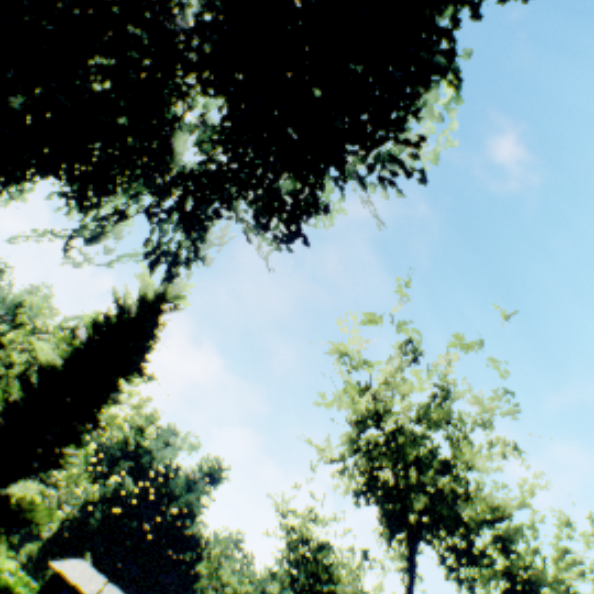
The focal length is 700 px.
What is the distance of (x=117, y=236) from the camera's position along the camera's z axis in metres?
25.0

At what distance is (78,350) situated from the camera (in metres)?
41.4

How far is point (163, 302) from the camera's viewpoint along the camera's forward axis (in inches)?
1751

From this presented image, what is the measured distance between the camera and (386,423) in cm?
3670

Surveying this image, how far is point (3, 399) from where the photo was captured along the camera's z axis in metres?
40.7

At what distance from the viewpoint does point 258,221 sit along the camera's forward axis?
710 inches

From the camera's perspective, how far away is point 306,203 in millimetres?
19109

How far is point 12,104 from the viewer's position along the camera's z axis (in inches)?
831

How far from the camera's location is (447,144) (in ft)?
61.8
